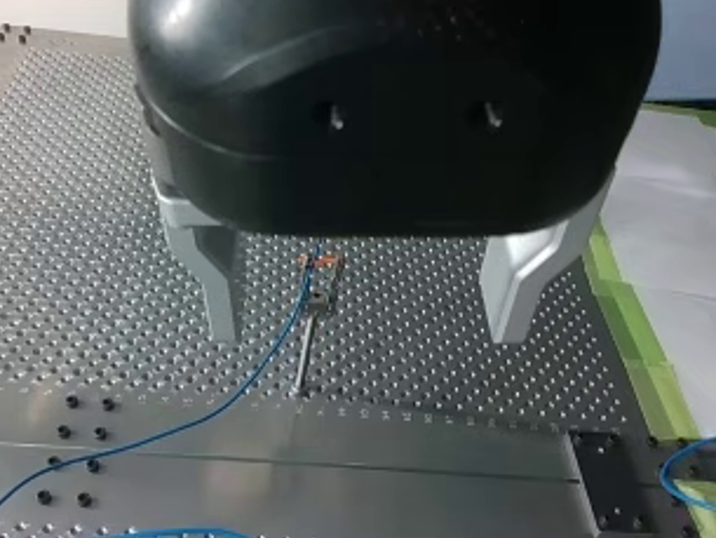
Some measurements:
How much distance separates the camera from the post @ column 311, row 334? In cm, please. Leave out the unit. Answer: 60.4
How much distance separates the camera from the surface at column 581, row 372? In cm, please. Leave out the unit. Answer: 73.2
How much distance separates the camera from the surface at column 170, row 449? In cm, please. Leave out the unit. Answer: 58.5
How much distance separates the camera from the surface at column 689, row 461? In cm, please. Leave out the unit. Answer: 67.2
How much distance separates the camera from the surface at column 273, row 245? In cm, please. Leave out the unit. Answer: 79.5
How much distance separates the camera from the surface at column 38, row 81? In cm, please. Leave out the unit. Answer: 95.5
